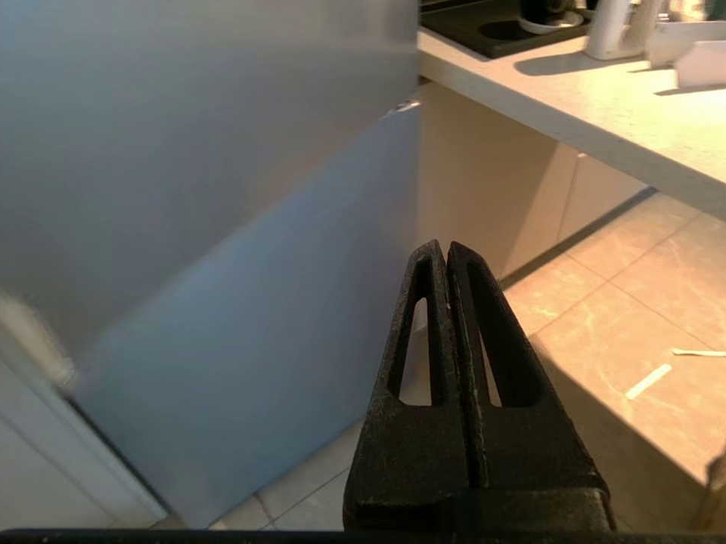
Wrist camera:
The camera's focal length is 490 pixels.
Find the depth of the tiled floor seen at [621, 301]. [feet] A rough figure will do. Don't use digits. five feet
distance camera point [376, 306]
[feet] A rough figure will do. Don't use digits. three feet
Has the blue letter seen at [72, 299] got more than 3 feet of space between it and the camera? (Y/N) no blue letter in view
